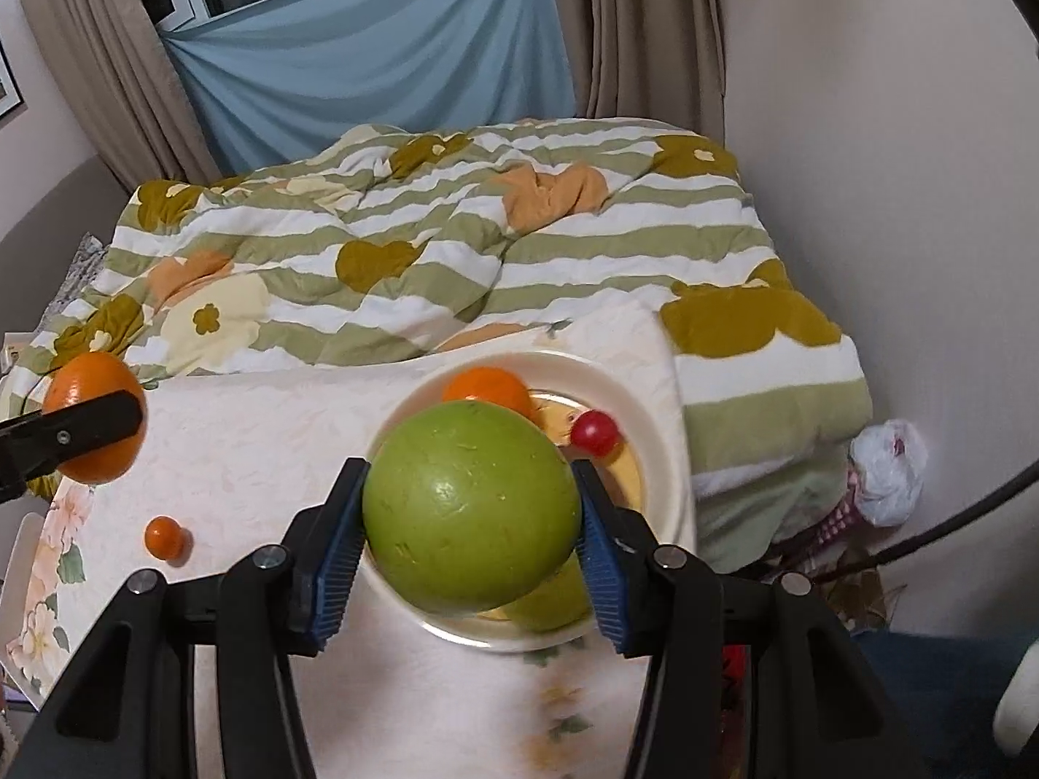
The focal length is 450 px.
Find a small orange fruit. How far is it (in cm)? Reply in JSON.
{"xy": [487, 384], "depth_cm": 28.2}
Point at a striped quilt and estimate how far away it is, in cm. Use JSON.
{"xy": [390, 246], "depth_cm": 78.9}
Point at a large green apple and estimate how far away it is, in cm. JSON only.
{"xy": [471, 499], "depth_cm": 8.4}
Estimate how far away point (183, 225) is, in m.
0.94
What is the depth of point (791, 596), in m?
0.06
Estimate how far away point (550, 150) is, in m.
0.96
